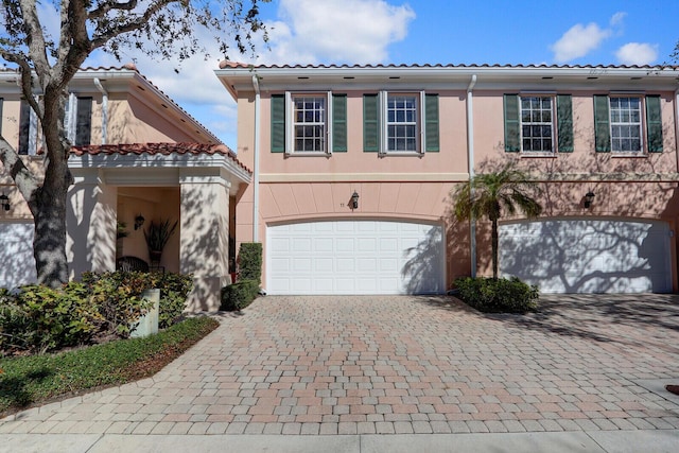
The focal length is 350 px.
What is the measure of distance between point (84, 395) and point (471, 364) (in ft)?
15.8

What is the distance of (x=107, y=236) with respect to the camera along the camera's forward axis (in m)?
8.72

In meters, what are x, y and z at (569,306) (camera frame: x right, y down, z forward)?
(5.64, 1.96, 8.64)

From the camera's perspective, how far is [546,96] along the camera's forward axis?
1046cm

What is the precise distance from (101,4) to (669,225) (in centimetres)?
1506

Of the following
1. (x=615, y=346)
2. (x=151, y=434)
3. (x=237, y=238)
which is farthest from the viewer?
(x=237, y=238)

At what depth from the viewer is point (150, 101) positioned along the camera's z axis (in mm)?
11492

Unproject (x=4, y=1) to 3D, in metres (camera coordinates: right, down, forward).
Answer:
(-6.12, -4.11, 6.43)

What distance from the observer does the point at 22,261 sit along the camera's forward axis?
33.0 feet

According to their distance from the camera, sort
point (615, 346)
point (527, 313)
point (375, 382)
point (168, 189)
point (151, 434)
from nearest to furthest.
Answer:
point (151, 434), point (375, 382), point (615, 346), point (527, 313), point (168, 189)

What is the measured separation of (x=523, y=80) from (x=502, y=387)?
30.6 ft

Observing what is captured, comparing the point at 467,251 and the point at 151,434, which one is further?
the point at 467,251

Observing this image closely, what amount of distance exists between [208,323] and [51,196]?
11.6 feet

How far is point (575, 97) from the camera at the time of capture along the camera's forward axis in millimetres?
10414

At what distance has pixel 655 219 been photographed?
33.8 ft

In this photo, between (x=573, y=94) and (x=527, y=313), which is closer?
(x=527, y=313)

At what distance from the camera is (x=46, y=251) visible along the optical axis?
242 inches

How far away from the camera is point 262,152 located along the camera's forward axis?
34.2 feet

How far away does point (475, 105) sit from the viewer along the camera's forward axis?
1045 cm

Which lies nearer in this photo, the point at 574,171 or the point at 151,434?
the point at 151,434

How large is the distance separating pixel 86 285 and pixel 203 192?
3228 millimetres

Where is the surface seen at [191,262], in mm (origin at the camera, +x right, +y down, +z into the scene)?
(-3532, 861, 8391)

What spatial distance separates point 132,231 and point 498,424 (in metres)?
11.3
